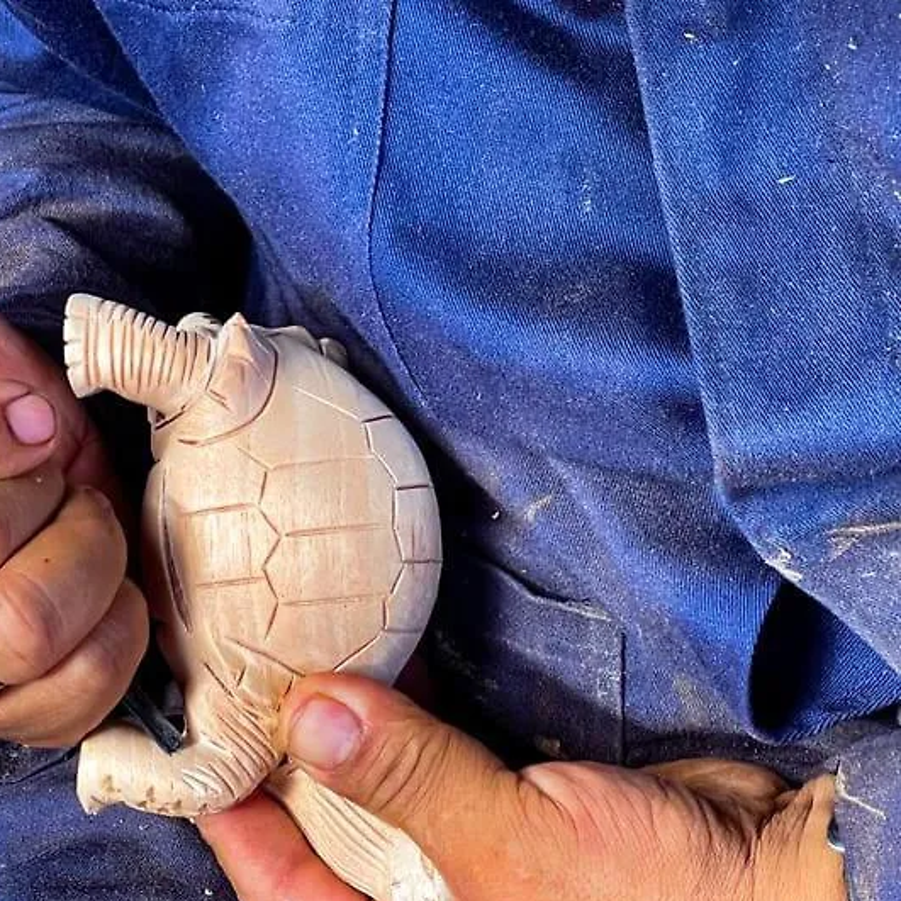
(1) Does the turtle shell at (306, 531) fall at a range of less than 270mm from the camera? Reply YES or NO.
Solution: NO.
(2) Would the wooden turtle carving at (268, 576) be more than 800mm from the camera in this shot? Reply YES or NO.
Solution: NO.
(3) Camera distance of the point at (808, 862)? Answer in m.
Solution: 0.537m.
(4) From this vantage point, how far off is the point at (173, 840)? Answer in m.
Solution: 0.622m.
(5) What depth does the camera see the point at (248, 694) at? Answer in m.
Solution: 0.531m.
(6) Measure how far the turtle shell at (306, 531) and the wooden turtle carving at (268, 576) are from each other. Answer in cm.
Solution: 1.4cm.
